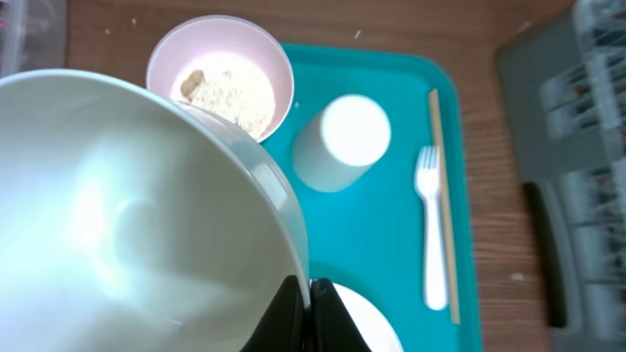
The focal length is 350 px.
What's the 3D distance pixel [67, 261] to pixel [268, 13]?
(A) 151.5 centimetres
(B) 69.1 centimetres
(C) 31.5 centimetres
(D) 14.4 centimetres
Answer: C
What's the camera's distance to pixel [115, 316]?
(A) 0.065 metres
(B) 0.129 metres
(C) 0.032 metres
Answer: B
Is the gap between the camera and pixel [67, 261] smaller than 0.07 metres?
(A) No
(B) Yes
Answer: A
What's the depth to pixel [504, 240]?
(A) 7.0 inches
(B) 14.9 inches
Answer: B
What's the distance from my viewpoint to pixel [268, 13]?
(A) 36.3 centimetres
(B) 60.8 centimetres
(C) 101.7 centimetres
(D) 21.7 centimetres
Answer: A
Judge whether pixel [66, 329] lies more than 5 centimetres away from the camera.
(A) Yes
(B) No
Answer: A
